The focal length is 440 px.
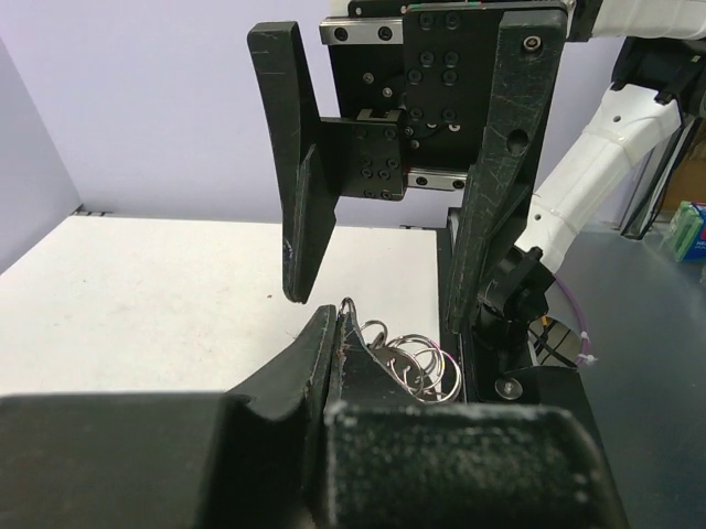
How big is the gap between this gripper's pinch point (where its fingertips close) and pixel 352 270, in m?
0.526

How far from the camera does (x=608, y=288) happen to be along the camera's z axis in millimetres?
623

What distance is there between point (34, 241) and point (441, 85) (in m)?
0.849

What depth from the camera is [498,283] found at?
454 mm

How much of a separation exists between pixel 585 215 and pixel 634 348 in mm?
226

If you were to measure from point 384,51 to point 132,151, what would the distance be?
0.744 m

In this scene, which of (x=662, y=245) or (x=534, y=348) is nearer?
(x=534, y=348)

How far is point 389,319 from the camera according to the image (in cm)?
59.2

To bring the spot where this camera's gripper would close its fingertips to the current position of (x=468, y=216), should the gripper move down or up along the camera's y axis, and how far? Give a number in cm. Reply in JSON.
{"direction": "up", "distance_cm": 3.9}

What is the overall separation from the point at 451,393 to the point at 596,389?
0.169 metres

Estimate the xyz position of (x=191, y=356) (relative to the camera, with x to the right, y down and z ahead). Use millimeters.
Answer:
(-203, 111, 552)

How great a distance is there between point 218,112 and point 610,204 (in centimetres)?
67.1

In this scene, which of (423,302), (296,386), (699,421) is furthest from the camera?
(423,302)

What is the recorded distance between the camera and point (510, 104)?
0.523 ft

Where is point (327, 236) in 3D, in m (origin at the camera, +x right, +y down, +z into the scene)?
(-0.012, -0.017, 0.225)

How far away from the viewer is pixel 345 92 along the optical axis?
0.668 feet

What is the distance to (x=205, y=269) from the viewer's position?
0.690 meters

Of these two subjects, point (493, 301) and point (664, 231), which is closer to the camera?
point (493, 301)

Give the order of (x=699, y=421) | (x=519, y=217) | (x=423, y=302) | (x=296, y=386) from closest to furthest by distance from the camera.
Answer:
(x=296, y=386) < (x=519, y=217) < (x=699, y=421) < (x=423, y=302)

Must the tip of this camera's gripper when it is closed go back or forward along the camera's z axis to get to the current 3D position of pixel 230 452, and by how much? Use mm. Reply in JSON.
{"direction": "back", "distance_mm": 111}

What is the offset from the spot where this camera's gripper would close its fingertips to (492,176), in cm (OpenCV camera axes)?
(6.1, -5.4, 2.2)

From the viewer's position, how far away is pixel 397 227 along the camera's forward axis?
816 mm

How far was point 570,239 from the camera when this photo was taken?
0.438m

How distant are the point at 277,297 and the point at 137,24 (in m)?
0.465

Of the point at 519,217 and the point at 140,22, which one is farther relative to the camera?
the point at 140,22

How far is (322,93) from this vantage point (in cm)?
67.9

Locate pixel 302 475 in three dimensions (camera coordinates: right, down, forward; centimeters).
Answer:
(-0.7, 2.9, 6.1)
